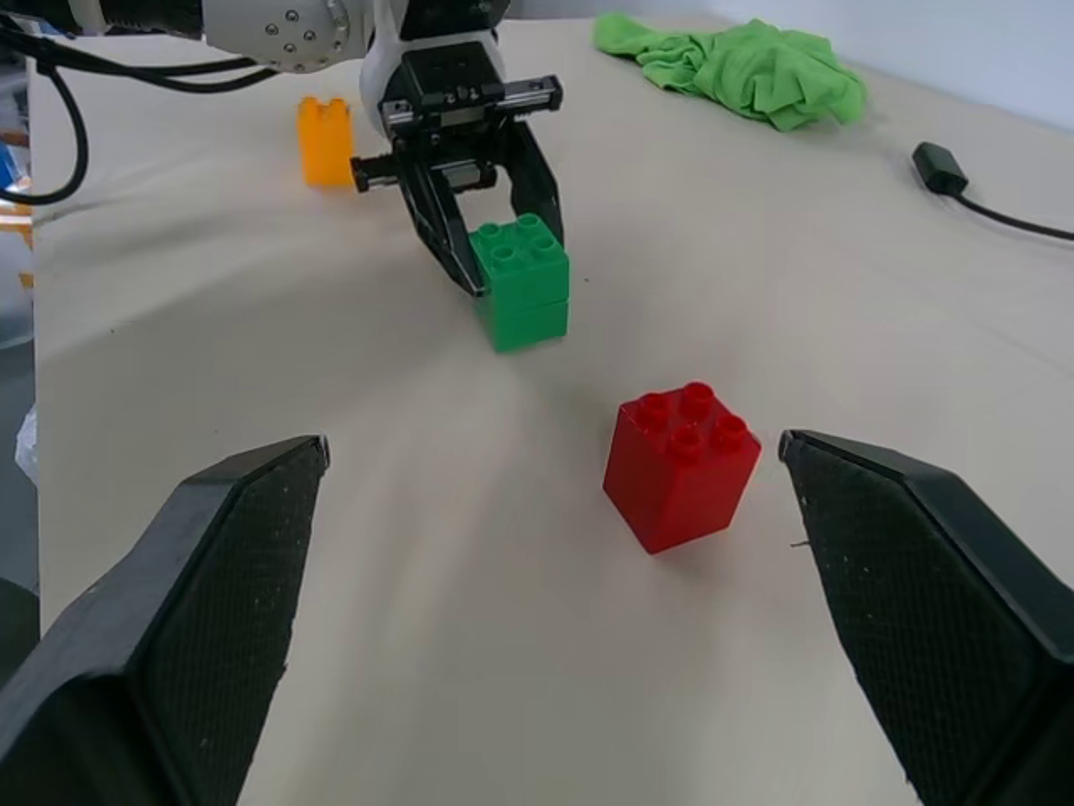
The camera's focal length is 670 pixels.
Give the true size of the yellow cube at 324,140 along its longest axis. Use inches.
My estimate is 1.8 inches.
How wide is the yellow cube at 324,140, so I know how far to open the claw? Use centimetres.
That'd be about 3.0 centimetres.
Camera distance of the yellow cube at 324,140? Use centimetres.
The yellow cube at 324,140 sits about 37.3 centimetres away.
